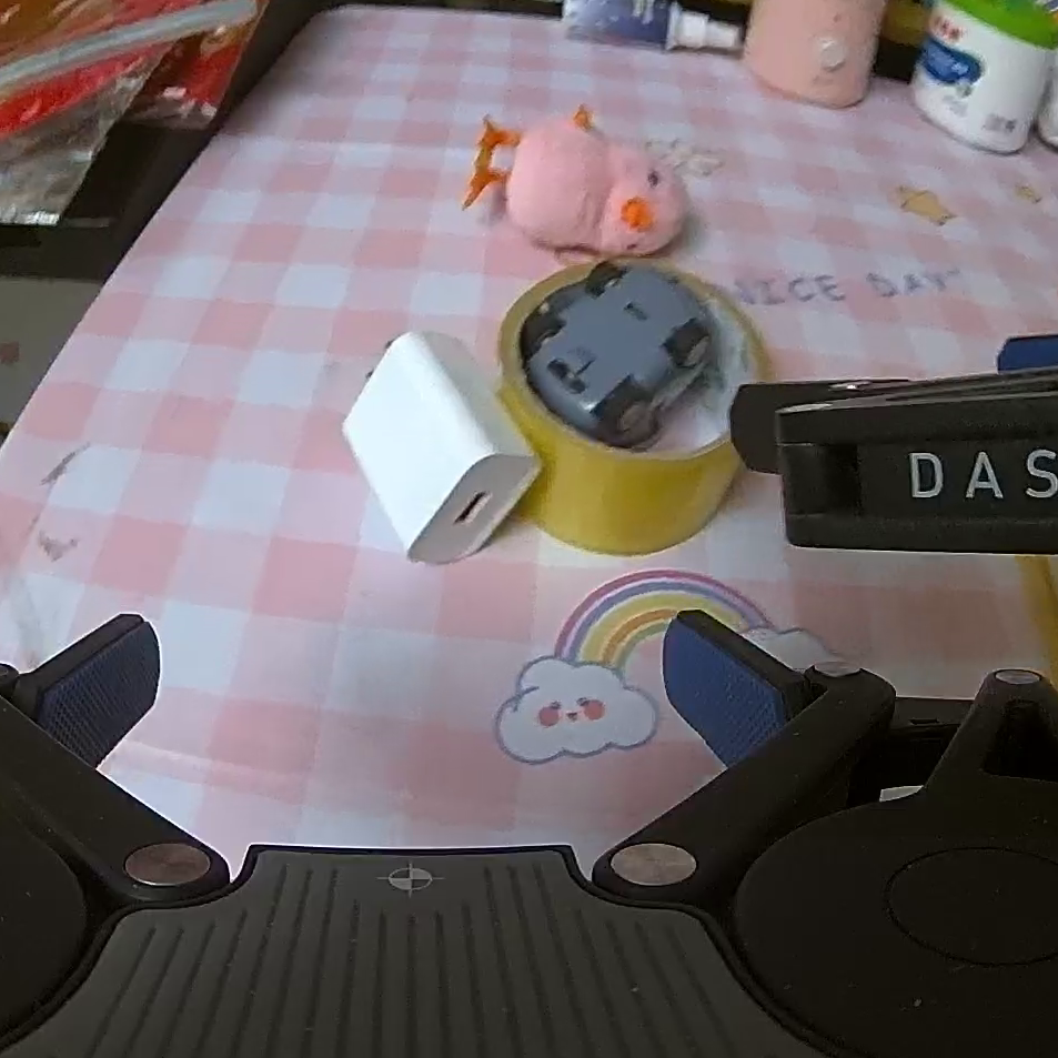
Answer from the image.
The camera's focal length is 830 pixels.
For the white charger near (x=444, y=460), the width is 4.6 centimetres.
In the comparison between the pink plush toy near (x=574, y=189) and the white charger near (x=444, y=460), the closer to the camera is the white charger.
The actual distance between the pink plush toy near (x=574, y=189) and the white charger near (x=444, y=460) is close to 14.8 centimetres.
